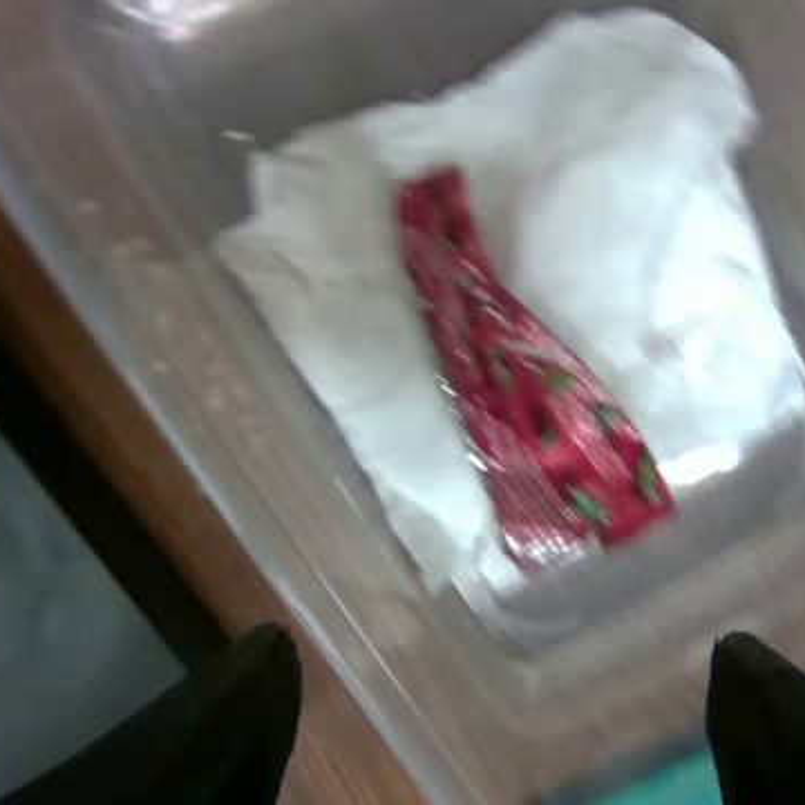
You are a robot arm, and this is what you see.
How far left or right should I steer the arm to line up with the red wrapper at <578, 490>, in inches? 0.9 right
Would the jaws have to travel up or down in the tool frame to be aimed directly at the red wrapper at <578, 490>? down
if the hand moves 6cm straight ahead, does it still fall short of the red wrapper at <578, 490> Yes.
